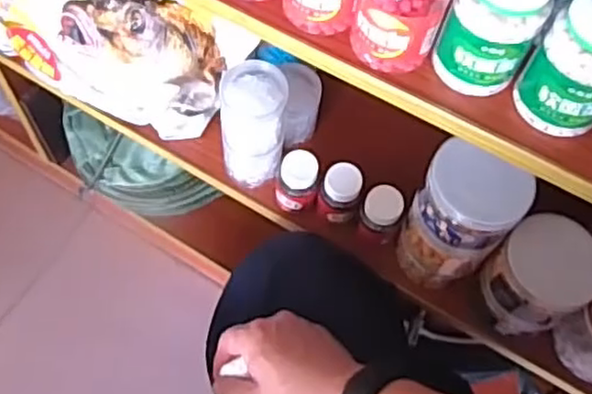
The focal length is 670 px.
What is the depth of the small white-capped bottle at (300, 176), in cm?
69.3
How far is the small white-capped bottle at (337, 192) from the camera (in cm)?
68.1
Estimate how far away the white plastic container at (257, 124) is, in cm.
68.2
